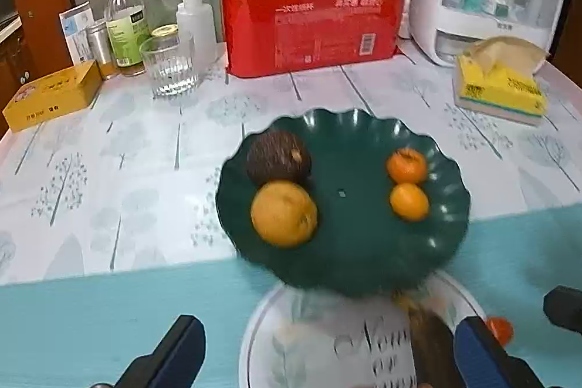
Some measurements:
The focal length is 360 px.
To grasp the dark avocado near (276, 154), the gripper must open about 6 cm.
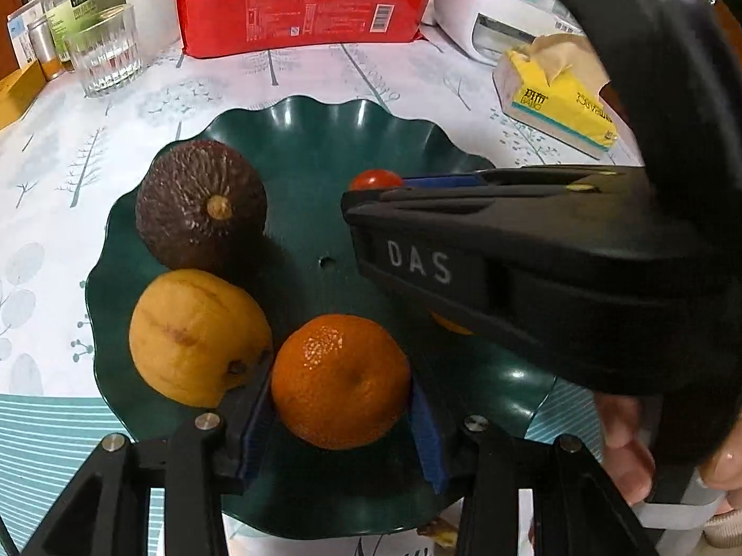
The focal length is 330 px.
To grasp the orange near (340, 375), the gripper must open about 4 cm.
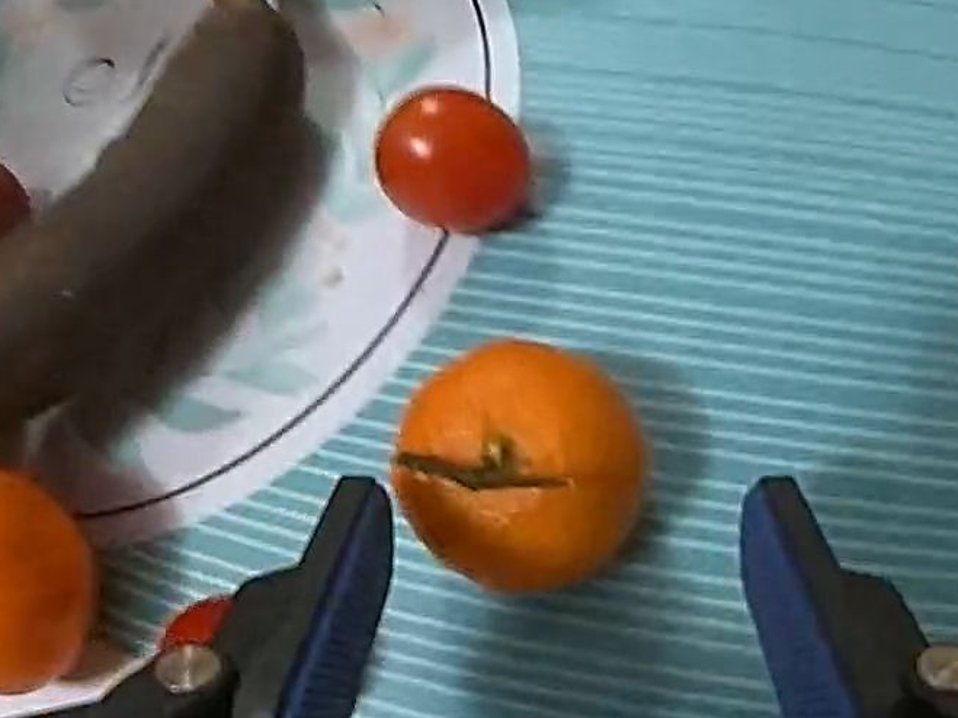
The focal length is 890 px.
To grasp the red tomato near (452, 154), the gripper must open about 3 cm.
